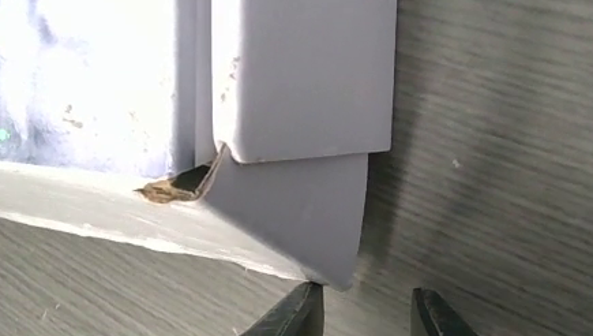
Prompt: Can you tell how far the spot at pixel [113, 59] is from the camera? Measure in centimeters.
Response: Approx. 10.5 centimetres

Prompt: Guess how far the spot at pixel [385, 21] is from the lens. Measure in centimeters.
Response: Approx. 13.9 centimetres

Prompt: How far does the spot at pixel [483, 138] lie from the point of view of this shot? Measure in centimeters.
Response: Approx. 13.6 centimetres

Prompt: The spot at pixel [326, 6] — depth? Measure in centimeters.
Response: Approx. 11.7 centimetres

Prompt: Identify the one closer to the camera: the spot at pixel [438, 249] or the spot at pixel [192, 273].
Response: The spot at pixel [438, 249]

